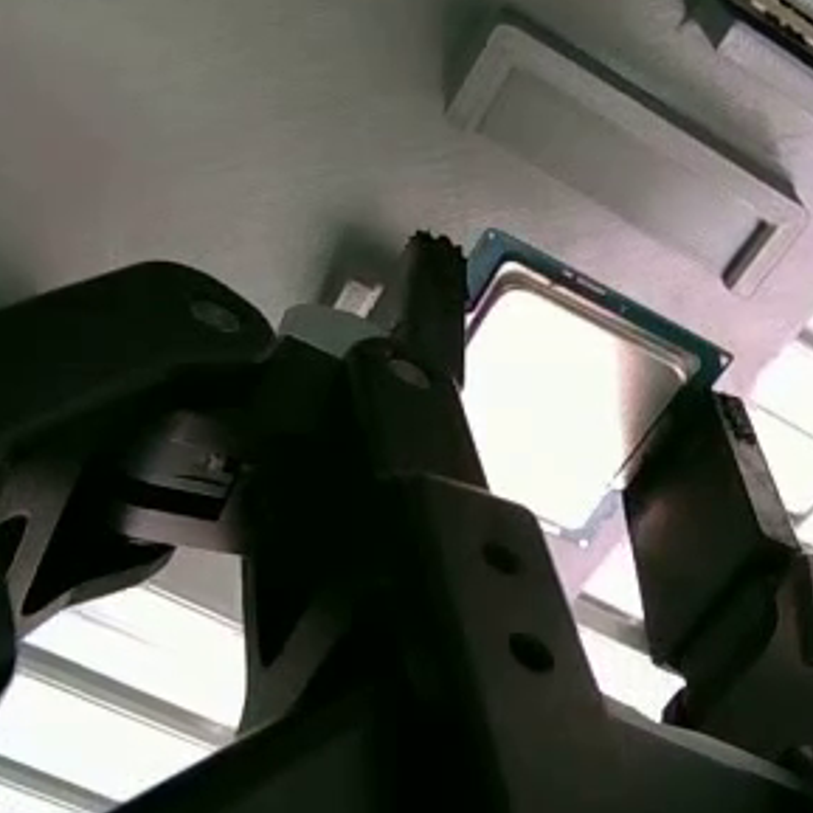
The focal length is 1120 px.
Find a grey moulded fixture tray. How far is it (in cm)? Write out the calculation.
Position in the image: (538, 99)
Edges: (473, 62), (786, 252)
Apparent size = sqrt((786 - 473)^2 + (252 - 62)^2) = 366 px
True size: about 5.8 cm
Depth = focal length * true size / apparent size = 1120 * 5.8 / 366 = 17.7 cm
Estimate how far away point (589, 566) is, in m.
0.232
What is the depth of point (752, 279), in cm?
18.1
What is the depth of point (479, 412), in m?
0.149
